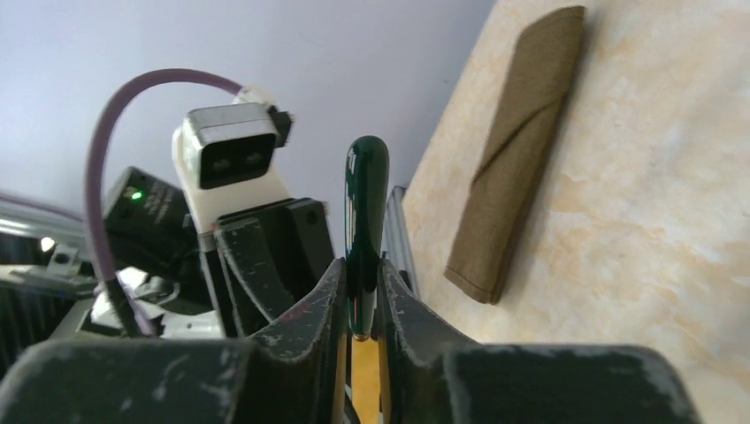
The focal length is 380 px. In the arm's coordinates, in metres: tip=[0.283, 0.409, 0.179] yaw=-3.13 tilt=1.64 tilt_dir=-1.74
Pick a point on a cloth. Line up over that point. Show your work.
Cloth: at (508, 174)
Where the gripper would land: (674, 350)
Gap right in the picture ~ -0.020 m
Gap up in the picture ~ 0.170 m
Picture right, in the arm's axes = (cos(yaw), sin(yaw)) = (cos(-3.13), sin(-3.13)) = (-1.000, -0.012)
Picture up, in the arm's axes = (-sin(yaw), cos(yaw)) = (0.012, -1.000)
Move = gap right * picture right + gap up * picture up = -0.020 * (-1.000, -0.012) + 0.170 * (0.012, -1.000) = (0.022, -0.170) m
Goal = tip + move = (0.283, 0.409) + (0.022, -0.170) = (0.305, 0.239) m
Length of the move = sqrt(0.022**2 + (-0.170)**2) = 0.171 m
Lined up already (within 0.02 m)? 0.171 >= 0.02, so no
